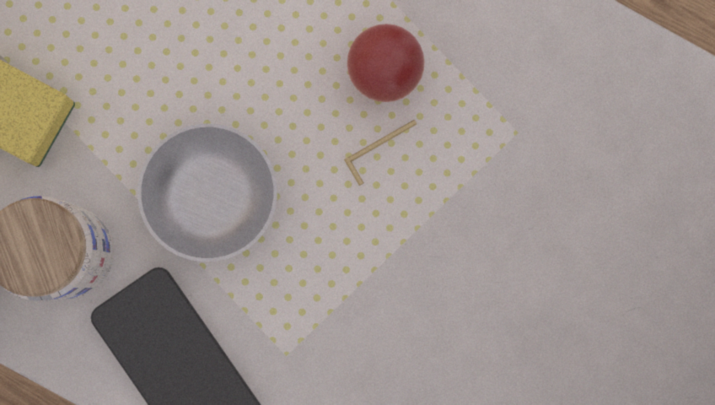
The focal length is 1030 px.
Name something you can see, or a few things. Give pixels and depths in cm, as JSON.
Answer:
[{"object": "bowl", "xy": [206, 192], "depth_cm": 89.8}, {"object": "hex key", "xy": [373, 146], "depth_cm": 90.9}, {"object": "ball", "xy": [385, 62], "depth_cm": 85.4}]

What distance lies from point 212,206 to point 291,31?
17.0 centimetres

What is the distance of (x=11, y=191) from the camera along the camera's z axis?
2.924 ft

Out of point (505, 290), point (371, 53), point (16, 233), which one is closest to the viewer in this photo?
point (16, 233)

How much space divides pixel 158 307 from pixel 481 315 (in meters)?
0.28

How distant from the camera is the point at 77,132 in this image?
899 mm

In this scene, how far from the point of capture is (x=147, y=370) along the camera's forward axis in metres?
0.88

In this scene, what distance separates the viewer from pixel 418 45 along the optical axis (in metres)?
0.87

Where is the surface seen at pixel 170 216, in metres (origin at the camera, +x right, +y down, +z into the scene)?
(-0.161, 0.012, 0.889)

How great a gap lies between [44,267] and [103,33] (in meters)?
0.24

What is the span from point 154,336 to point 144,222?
3.90 inches

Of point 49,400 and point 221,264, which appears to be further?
point 49,400

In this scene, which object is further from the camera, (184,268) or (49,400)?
(49,400)

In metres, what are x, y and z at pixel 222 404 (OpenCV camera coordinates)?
(-0.115, 0.172, 0.880)

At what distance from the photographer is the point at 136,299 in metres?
0.88

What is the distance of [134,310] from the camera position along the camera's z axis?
0.88m

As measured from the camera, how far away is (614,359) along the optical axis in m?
0.91

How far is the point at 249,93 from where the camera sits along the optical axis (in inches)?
35.86
